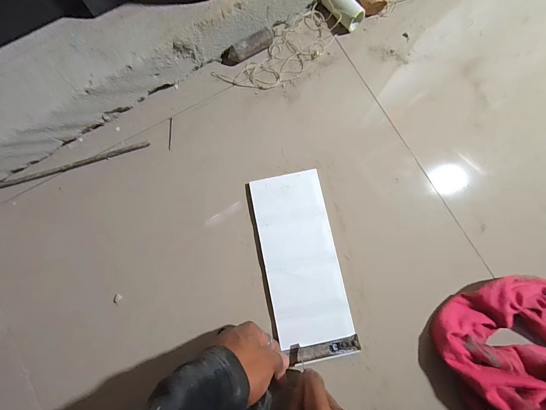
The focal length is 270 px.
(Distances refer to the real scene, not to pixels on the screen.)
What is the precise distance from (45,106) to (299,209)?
0.34 m

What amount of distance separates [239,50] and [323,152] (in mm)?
192

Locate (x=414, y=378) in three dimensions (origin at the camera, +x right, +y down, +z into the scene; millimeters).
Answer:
(187, 227, 352)

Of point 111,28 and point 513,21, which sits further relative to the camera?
point 513,21

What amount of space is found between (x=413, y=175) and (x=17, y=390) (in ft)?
1.96

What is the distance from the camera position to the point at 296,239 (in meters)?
0.37

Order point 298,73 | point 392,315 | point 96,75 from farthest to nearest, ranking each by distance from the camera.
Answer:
point 298,73 > point 392,315 > point 96,75

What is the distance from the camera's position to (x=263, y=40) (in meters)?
0.39

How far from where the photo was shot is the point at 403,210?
38.3cm

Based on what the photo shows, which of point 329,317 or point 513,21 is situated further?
point 513,21

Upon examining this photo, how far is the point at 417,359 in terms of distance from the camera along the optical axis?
0.35m

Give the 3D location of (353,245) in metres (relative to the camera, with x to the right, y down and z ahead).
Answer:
(0.113, 0.056, 0.376)

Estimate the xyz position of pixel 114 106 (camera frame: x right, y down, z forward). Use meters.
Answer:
(-0.218, -0.136, 0.371)

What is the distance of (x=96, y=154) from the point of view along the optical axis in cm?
38.5

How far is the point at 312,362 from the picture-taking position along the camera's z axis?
34.4 cm

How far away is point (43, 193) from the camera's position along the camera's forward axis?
37.3 cm

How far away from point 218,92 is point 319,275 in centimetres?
30.4

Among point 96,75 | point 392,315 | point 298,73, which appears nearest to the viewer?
point 96,75

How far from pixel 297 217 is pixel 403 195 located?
157 mm

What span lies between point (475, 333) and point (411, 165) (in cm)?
23.7

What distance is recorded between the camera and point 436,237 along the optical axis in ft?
1.23

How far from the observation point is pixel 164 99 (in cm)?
39.9

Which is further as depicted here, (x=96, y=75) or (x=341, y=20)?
(x=341, y=20)
